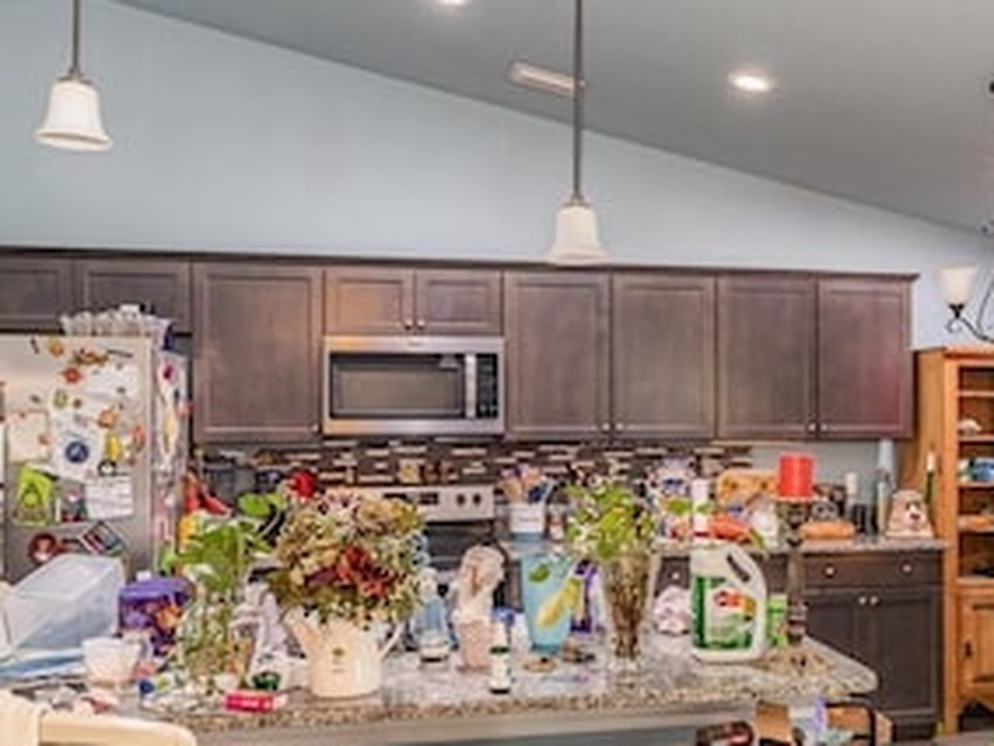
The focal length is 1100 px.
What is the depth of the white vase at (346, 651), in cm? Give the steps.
Opposite edges: (294, 639), (394, 639)
Real size: about 20.1 cm
Apparent size = 394 - 294 = 100 px
Distance = focal length * real size / apparent size = 1100 * 20.1 / 100 = 221.1 cm
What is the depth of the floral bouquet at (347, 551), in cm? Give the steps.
Opposite edges: (274, 558), (426, 558)
Real size: about 30.0 cm
Apparent size = 426 - 274 = 152 px
Distance = focal length * real size / apparent size = 1100 * 30.0 / 152 = 217.1 cm
